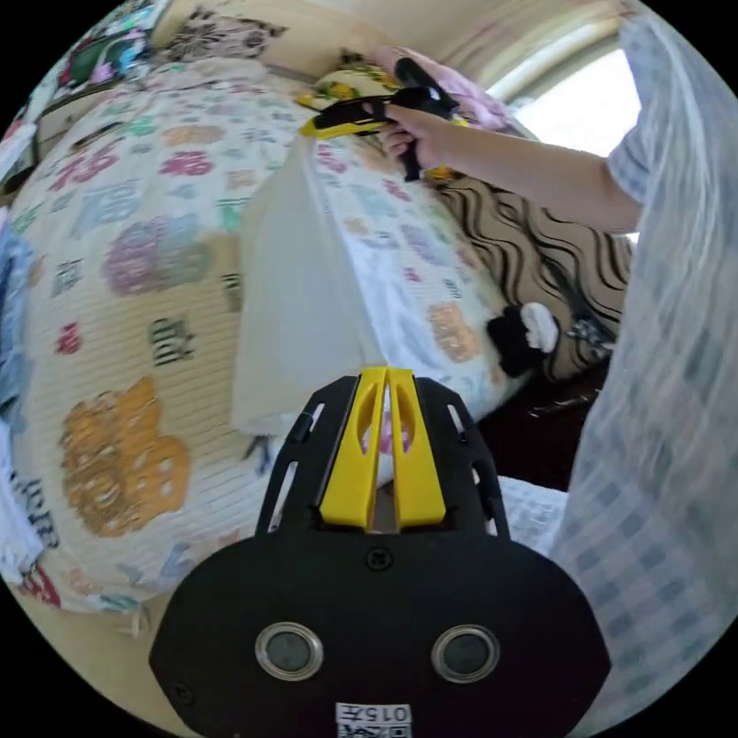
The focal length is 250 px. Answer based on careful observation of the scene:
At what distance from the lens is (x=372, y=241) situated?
538 mm

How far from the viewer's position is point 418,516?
60 mm

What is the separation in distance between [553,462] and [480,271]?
0.712m

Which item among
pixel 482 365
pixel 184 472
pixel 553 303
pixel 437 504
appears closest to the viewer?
pixel 437 504

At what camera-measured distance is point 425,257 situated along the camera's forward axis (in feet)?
2.122

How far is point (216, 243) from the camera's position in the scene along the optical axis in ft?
1.106

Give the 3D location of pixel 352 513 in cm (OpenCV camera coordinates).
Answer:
(-0.5, 3.9, 6.2)

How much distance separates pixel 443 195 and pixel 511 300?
573 millimetres

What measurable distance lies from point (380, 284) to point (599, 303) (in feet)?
2.690

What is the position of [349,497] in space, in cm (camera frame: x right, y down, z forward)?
(-0.6, 3.7, 6.6)

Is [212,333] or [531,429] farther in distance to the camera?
[531,429]

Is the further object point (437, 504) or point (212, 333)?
point (212, 333)

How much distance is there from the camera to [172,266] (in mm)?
289

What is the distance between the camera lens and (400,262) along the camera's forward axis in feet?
1.859

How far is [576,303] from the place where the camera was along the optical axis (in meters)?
0.718

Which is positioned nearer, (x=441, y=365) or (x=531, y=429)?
(x=441, y=365)

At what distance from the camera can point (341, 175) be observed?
0.588 meters

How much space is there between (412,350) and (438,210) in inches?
29.92

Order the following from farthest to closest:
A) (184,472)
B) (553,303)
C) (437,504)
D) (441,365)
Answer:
(553,303) → (441,365) → (184,472) → (437,504)

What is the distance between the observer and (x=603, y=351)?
2.213ft

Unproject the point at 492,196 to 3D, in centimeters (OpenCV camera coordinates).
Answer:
(52.2, -74.1, 83.1)

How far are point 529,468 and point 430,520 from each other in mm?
678

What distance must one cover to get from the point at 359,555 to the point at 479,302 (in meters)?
0.819
